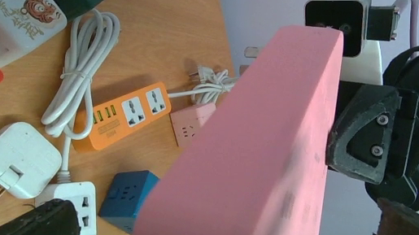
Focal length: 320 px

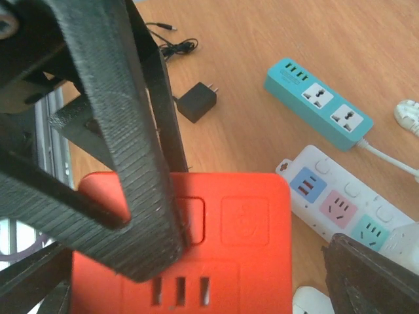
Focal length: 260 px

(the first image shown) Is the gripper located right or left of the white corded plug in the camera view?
right

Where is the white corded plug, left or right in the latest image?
right

